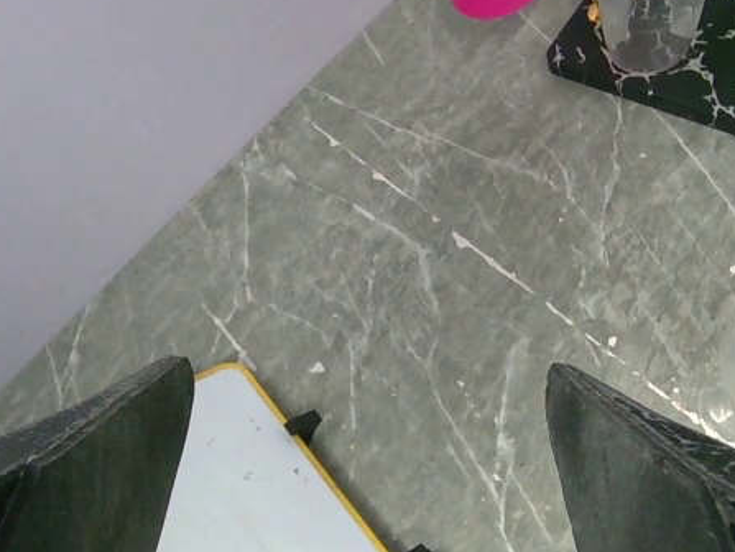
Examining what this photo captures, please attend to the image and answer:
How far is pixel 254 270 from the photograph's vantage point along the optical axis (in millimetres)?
667

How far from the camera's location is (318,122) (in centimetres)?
72.0

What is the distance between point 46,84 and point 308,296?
297 mm

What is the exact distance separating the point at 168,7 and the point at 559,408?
57.3 cm

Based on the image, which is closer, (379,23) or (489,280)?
(489,280)

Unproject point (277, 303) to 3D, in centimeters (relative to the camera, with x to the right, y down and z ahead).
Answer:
(-9.0, 2.7, 64.1)

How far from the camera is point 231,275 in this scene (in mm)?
674

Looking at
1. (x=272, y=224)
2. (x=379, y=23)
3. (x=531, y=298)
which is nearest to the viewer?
(x=531, y=298)

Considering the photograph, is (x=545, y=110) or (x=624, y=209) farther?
(x=545, y=110)

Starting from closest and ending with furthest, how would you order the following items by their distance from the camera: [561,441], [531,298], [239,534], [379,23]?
[561,441], [239,534], [531,298], [379,23]

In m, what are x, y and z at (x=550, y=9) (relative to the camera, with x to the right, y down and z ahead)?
(0.192, -0.280, 0.679)

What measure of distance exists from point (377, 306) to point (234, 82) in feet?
0.945

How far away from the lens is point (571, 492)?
128mm

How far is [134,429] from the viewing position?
11.5 cm

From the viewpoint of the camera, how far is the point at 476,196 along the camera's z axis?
0.616 metres

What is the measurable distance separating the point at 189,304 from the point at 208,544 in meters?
0.273

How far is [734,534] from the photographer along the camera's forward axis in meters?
0.070

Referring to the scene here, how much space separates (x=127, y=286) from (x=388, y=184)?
0.312 metres

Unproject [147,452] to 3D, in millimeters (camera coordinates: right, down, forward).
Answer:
(-42, 34, 122)

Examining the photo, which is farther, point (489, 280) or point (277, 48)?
point (277, 48)

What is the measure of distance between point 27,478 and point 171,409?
0.179ft

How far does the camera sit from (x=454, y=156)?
2.107 feet

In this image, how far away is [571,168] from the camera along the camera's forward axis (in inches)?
23.39
